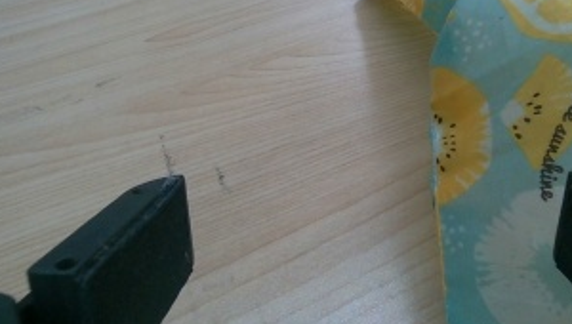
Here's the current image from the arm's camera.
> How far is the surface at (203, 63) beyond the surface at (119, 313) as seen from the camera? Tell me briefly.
175 mm farther.
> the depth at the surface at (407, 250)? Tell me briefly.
Depth: 164 mm.
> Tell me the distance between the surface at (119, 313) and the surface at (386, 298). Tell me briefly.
My estimate is 109 mm.
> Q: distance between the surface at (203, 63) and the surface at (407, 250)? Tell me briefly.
I'd say 157 mm.
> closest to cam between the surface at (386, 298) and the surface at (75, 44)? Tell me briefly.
It's the surface at (386, 298).
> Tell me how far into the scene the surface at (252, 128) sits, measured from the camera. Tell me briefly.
212 mm.
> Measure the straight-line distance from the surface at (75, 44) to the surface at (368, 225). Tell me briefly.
I'd say 213 mm.
